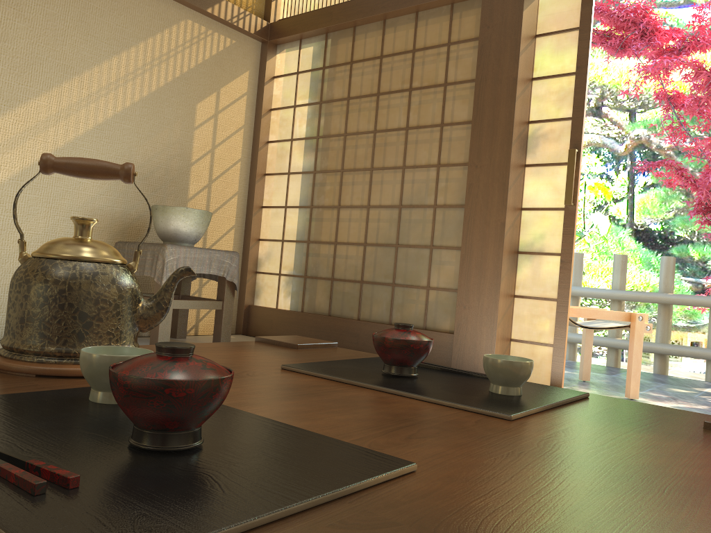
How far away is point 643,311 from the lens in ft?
28.2

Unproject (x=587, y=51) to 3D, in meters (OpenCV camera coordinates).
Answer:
(1.26, -1.17, 3.34)

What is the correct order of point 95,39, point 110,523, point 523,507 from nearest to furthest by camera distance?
point 110,523, point 523,507, point 95,39

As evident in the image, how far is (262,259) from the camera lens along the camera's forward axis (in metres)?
4.67

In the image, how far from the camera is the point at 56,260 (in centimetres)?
82

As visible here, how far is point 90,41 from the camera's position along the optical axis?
365cm

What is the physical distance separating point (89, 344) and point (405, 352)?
0.45 meters

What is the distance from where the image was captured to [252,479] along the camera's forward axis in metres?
0.44

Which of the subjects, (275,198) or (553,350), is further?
(275,198)

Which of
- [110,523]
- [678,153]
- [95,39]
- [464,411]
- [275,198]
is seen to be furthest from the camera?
[678,153]

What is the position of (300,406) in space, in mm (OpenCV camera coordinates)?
(-65, 166, 733)

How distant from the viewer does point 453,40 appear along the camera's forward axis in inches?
148

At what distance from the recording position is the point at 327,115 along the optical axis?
4.35 meters

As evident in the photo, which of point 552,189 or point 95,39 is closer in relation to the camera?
point 552,189

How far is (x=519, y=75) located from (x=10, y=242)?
2.94m

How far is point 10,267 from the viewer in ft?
11.1

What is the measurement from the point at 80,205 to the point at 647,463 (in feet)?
12.0

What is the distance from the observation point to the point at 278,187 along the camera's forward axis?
4614 millimetres

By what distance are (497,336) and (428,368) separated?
2.36 meters

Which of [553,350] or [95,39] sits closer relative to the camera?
[553,350]

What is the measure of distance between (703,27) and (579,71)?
11.2ft

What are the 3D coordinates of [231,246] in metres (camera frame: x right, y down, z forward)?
(-0.92, -0.15, 4.58)

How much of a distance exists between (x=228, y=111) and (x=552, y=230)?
2.47m
